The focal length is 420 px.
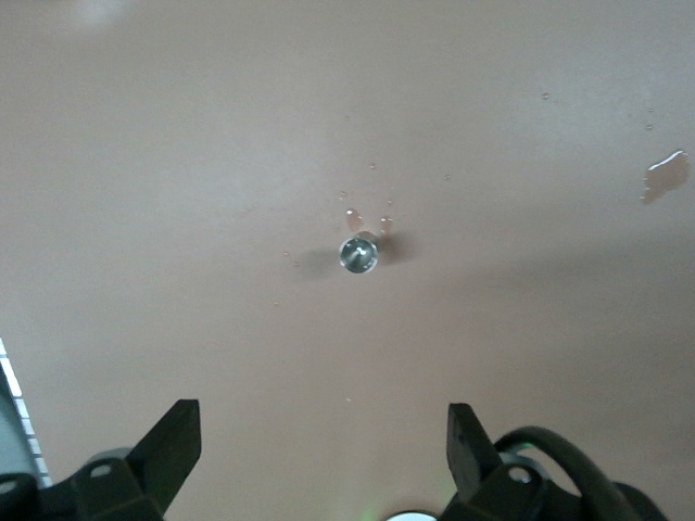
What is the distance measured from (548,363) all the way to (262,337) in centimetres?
46.3

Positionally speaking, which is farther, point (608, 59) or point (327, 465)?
point (327, 465)

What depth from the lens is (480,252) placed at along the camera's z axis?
642mm

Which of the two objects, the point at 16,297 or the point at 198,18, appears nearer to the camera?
the point at 198,18

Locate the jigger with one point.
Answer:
(358, 255)

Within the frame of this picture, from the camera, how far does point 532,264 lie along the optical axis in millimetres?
638

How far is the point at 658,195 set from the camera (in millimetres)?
605

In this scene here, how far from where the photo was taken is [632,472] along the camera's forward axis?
679 mm

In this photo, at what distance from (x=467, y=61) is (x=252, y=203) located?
380mm

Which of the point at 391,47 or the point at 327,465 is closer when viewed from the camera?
the point at 391,47

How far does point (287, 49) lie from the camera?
61.6 cm

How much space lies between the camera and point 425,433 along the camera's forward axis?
2.300ft

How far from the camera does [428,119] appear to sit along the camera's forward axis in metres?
0.61

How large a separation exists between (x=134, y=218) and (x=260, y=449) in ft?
1.47

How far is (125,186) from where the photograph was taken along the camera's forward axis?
67.4 centimetres

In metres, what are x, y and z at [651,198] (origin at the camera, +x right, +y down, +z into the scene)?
(0.436, -0.098, 0.607)

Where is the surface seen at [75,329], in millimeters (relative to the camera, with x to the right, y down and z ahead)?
(-481, 112, 728)

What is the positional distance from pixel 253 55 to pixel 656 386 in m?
0.80
